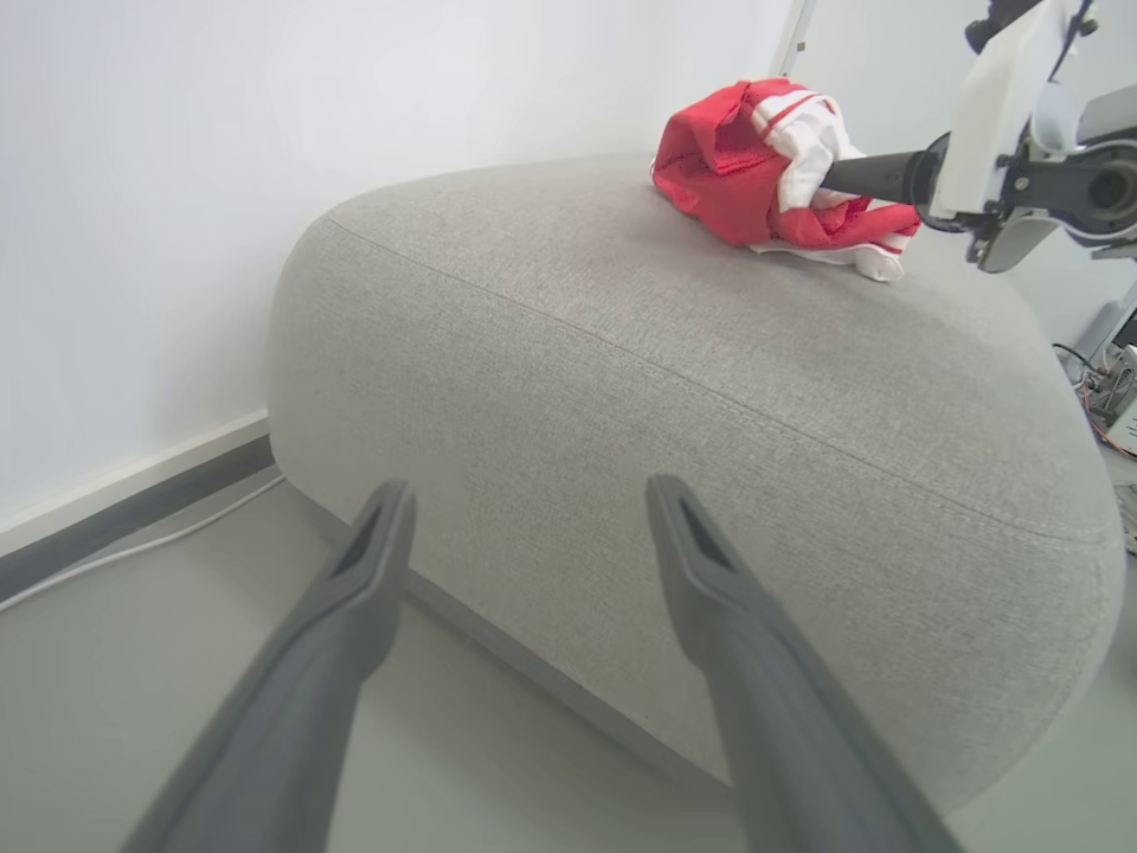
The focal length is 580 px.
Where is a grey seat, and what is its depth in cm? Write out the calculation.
Position in the image: (538, 347)
Edges: (271, 354), (1120, 592)
Size in pixels = sqrt((1120 - 271)^2 + (592 - 354)^2) = 882 px
Actual size: about 51.2 cm
Distance = focal length * actual size / size in pixels = 580 * 51.2 / 882 = 33.7 cm
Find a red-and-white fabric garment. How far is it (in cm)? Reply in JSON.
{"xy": [755, 143], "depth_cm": 35.1}
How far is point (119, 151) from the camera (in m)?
0.400
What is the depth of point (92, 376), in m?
0.468
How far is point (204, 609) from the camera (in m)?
0.500
